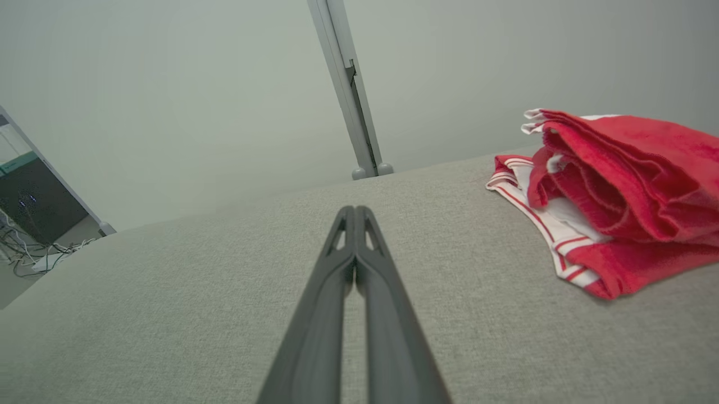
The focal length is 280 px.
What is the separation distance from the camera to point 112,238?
1.752 feet

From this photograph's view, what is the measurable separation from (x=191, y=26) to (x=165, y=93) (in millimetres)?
188

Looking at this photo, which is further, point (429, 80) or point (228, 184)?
point (228, 184)

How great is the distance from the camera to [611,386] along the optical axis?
141 millimetres

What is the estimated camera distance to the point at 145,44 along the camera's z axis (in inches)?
23.71

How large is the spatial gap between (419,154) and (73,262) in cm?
74.7

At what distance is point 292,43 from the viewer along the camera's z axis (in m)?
0.574

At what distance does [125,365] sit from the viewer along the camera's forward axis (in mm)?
238

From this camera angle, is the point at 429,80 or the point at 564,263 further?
the point at 429,80

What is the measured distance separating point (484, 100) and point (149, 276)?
677mm

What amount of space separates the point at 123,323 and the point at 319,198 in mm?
269

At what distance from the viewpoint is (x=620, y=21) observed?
0.484 meters

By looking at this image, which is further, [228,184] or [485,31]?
[228,184]

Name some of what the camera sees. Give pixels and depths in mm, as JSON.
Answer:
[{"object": "garment", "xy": [607, 196], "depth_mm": 198}]

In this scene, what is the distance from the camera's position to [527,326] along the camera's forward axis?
178mm

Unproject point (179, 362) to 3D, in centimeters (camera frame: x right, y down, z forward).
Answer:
(-15.1, 13.9, 22.5)

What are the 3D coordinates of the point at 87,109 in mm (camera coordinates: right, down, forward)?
(-731, -242, 709)

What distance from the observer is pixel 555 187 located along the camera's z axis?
249 mm
